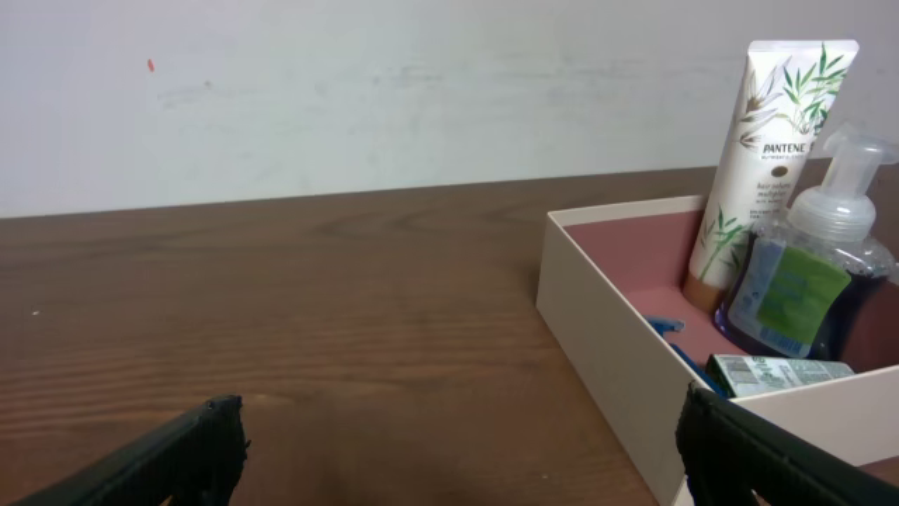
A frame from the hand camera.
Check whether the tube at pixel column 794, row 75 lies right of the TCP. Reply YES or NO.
YES.
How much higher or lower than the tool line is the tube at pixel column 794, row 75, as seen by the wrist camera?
Approximately 4.7 cm up.
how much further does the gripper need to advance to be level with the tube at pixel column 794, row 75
24.8 cm in the pointing direction.
